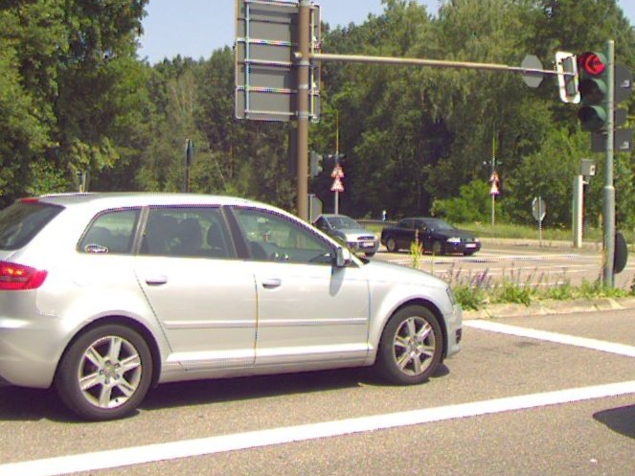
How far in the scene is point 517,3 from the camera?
7652 cm

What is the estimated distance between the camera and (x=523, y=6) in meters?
76.7

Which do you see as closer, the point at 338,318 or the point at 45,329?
the point at 45,329

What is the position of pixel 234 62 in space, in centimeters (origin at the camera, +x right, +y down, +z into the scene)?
(-209, -416, 2306)

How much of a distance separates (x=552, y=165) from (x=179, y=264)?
5992 cm

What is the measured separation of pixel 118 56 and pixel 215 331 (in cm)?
3232

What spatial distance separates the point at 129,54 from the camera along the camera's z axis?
126 ft

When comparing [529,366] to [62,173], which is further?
[62,173]

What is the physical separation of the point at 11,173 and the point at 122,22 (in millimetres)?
6921

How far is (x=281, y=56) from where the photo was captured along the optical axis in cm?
2343

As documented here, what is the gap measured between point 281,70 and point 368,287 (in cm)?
1701

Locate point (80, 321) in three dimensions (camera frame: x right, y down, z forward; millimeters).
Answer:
(-1504, 508, 5867)

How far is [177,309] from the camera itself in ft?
20.6

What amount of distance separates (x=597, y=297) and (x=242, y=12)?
1290cm

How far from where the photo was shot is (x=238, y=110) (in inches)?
910

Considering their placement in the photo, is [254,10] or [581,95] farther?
[254,10]

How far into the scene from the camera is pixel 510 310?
11663 millimetres

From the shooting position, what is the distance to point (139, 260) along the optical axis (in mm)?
6107

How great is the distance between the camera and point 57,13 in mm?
26838

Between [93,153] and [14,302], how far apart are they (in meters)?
28.4

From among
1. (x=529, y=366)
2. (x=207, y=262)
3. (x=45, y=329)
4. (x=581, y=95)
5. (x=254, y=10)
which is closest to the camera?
(x=45, y=329)

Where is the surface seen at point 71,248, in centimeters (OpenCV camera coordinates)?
(-156, 6, 582)

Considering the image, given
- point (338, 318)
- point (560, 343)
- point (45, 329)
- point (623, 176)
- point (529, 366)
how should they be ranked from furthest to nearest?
1. point (623, 176)
2. point (560, 343)
3. point (529, 366)
4. point (338, 318)
5. point (45, 329)
